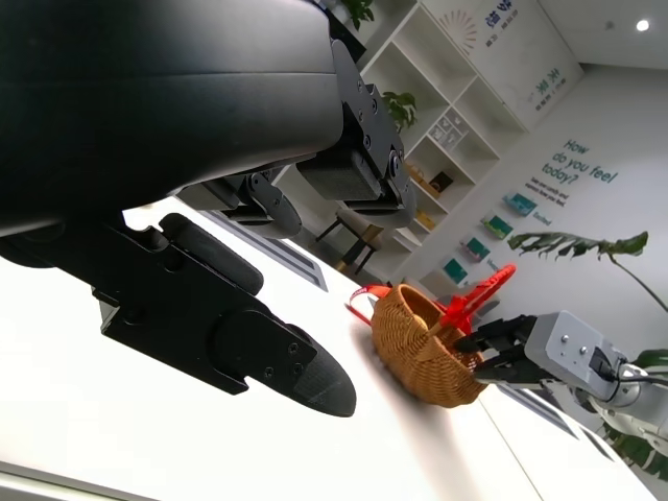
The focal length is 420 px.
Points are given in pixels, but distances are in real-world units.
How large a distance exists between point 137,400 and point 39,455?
0.065 meters

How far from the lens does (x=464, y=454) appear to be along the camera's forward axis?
1.663 ft

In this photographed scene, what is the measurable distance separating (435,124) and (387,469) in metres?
3.730

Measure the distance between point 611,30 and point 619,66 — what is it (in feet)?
1.376

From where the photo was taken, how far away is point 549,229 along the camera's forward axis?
3125mm

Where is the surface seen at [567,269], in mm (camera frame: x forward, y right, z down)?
(2868, 1585, 134)

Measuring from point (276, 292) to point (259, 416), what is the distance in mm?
214

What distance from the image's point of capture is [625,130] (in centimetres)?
303.6

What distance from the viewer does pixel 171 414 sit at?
0.276 metres

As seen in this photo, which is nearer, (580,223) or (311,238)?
(580,223)

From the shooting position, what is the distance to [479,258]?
11.495 feet

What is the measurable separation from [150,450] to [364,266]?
3886 millimetres

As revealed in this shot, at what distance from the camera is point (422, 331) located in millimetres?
506

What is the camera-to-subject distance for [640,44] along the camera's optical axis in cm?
297.5

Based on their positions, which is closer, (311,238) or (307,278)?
(307,278)

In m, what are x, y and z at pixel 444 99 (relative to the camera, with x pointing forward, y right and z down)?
(3.628, 0.917, -1.329)

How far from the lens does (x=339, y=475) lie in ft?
1.094

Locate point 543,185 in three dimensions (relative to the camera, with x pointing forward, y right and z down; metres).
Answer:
(3.365, 1.662, -0.535)

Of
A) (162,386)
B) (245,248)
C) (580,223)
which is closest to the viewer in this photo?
(162,386)

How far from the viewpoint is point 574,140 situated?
333.3 cm

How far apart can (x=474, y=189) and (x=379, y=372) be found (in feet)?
12.123

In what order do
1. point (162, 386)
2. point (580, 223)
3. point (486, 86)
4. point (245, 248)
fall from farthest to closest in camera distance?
point (486, 86) > point (580, 223) > point (245, 248) > point (162, 386)

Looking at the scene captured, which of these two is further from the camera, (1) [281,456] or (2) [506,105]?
(2) [506,105]
